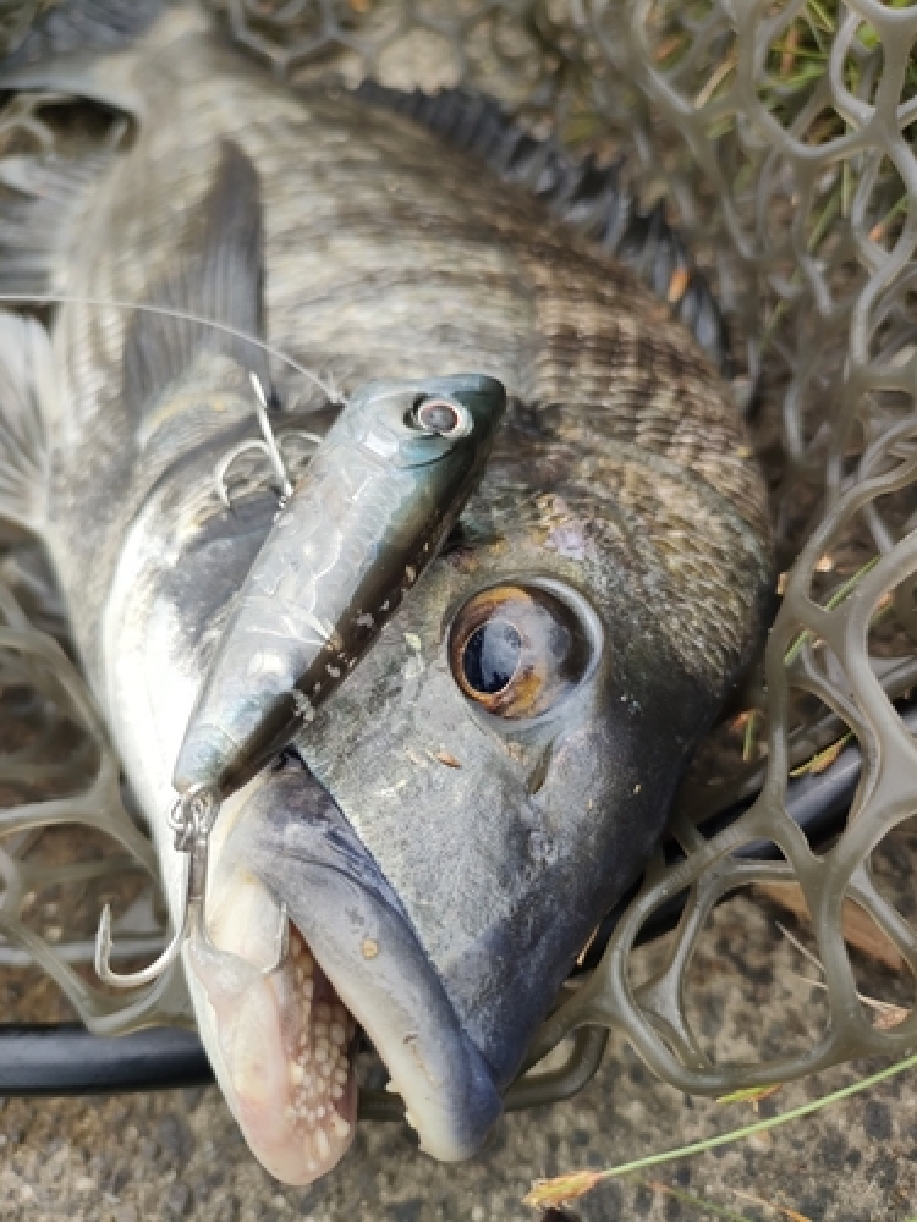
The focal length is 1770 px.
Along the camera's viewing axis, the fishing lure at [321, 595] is 23 centimetres out.
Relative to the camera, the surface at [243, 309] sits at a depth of 32 centimetres.
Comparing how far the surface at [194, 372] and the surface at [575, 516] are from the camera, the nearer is the surface at [575, 516].
